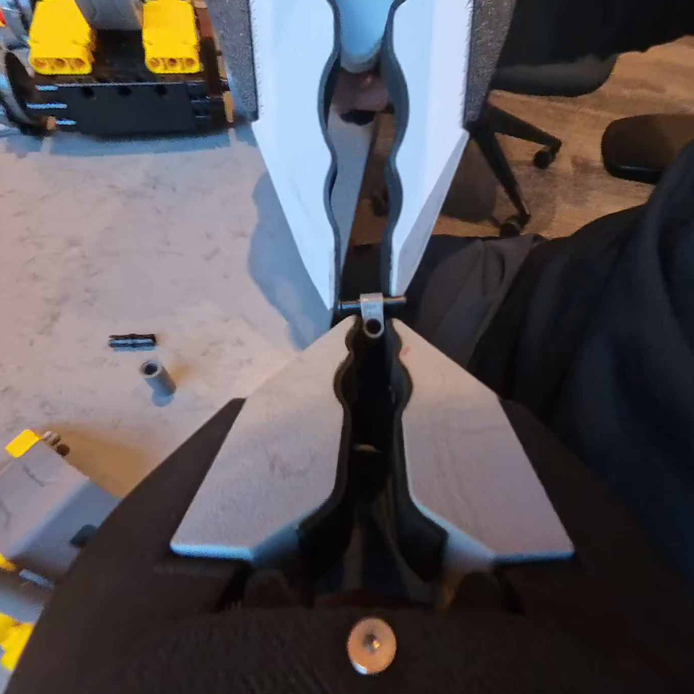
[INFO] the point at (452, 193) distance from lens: 1.243 meters
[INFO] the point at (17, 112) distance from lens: 0.213 meters
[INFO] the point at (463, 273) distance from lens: 0.308 meters
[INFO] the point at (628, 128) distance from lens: 0.352 meters
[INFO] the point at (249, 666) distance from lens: 0.048 meters
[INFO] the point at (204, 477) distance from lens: 0.077 meters
